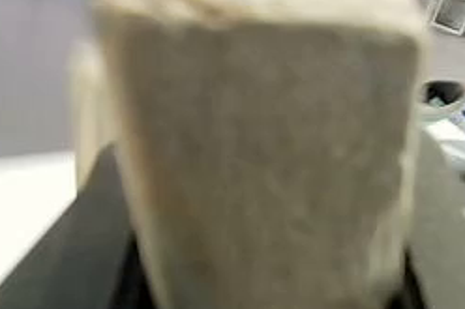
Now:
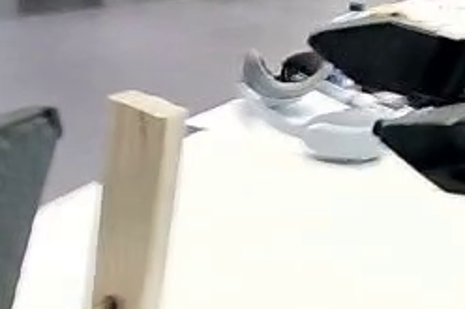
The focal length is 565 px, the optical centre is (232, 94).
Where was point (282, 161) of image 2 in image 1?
hidden
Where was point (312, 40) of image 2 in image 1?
moved
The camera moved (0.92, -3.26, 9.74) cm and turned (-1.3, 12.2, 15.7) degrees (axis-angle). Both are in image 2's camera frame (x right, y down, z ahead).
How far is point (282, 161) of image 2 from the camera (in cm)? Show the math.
Same point in image 1: hidden, so can't triangulate
Estimated depth ≈ 76.6 cm
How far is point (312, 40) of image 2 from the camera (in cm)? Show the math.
Same point in image 1: it moved, so can't triangulate
Estimated depth ≈ 25.0 cm
